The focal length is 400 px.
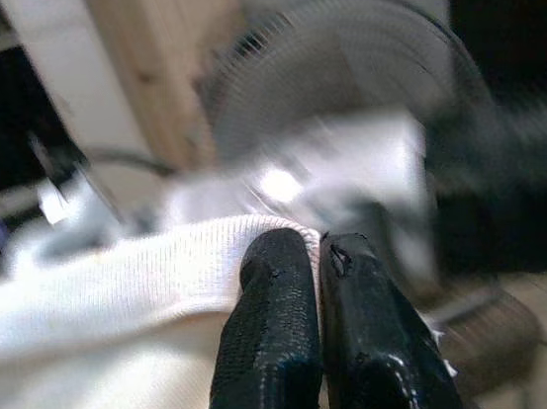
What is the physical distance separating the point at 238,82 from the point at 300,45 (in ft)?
0.305

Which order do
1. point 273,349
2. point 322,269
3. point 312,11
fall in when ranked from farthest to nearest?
1. point 312,11
2. point 322,269
3. point 273,349

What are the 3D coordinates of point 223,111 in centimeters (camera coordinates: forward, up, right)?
(54.1, 12.4, -6.7)

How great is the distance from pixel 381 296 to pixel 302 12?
528 mm

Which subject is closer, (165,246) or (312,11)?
(165,246)

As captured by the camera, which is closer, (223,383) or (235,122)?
(223,383)

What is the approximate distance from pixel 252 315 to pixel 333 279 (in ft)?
0.059

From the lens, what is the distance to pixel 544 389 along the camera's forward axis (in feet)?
2.732

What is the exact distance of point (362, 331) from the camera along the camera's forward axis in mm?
62

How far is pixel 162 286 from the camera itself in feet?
0.346

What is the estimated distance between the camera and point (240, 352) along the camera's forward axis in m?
0.061

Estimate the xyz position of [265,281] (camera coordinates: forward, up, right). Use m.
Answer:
(0.071, -0.014, -0.001)

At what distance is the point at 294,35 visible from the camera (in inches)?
20.77

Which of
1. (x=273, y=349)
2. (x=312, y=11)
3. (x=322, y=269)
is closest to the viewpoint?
(x=273, y=349)

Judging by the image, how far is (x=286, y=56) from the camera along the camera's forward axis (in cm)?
53.1

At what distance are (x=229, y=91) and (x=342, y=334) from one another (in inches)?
19.85

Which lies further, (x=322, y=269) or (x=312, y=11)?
(x=312, y=11)

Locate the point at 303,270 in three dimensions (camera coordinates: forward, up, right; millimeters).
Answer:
(75, -12, 5)

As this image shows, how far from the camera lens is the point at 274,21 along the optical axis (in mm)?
524

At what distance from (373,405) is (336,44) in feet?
1.769

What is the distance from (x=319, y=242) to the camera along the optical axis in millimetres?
94

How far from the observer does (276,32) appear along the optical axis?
52.6 cm
